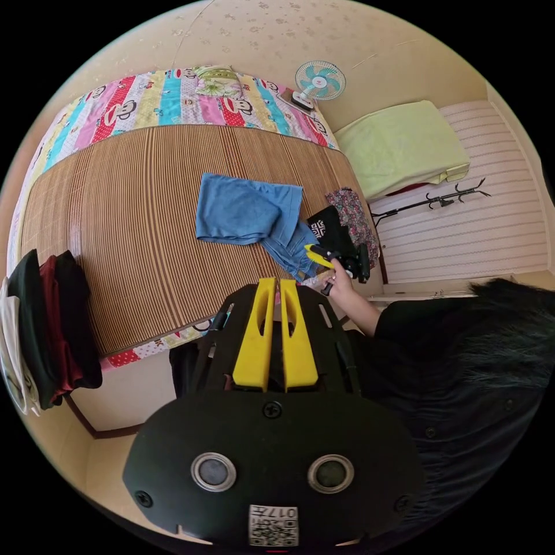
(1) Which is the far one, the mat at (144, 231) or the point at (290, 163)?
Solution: The point at (290, 163).
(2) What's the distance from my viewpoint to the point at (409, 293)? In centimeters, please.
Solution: 189 cm.
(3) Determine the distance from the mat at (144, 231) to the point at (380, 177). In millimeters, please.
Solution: 2185 mm.
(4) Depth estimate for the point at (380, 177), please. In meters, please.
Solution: 1.45 m.
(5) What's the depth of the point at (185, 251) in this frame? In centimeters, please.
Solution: 46 cm.
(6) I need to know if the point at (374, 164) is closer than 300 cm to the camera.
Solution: Yes.
